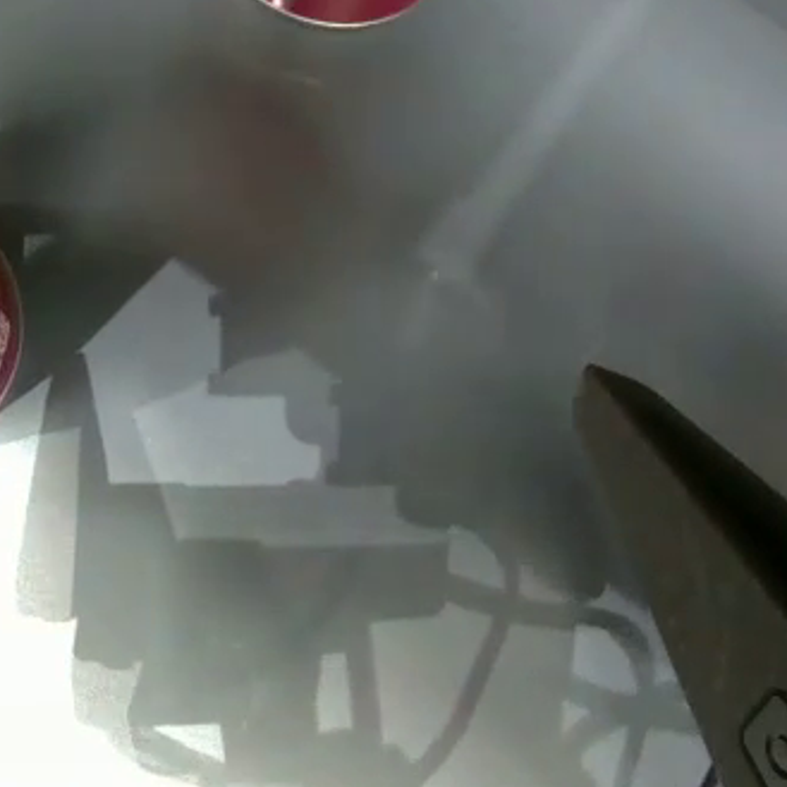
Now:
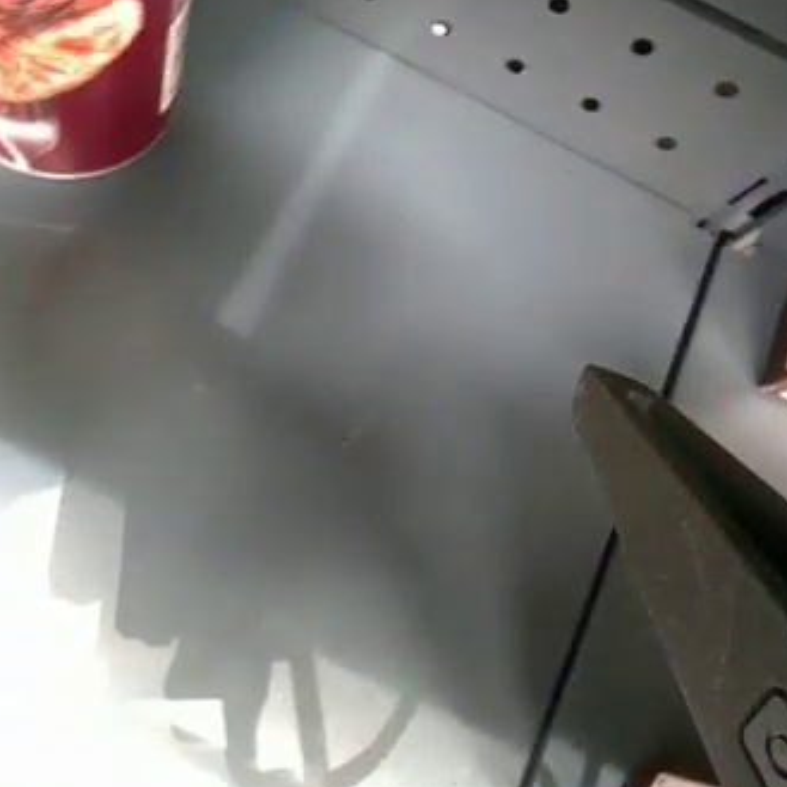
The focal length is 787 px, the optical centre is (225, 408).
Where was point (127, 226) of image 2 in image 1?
[376, 90]
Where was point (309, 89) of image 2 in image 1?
out of view
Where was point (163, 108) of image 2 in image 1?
out of view
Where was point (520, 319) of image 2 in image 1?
[776, 259]
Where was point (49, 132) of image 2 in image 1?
out of view
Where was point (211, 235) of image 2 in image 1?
[462, 115]
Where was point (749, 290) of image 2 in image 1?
out of view
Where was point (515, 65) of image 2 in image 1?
out of view
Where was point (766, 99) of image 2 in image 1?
out of view
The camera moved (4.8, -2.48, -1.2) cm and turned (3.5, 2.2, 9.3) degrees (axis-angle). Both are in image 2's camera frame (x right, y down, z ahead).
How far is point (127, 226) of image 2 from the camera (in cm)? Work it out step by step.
Match in image 1: (376, 90)
Lens distortion: small
Without the rotation = (376, 90) rotated by (-3.5, -2.2, -9.3) degrees = (294, 129)
Disparity in x = 294 - 127 = 167 px
Pixels from centre = 294 - 225 = 69 px
Depth = (focal length * move right - pixels from centre * move ahead) / disparity = (787 * 4.8 - 69 * (-1.2)) / 167 = (3777.6 - (-82.8)) / 167 = 3860.4 / 167 = 23.1 cm
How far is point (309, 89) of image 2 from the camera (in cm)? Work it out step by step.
Match in image 1: out of view, so can't triangulate
Depth ≈ 24.9 cm
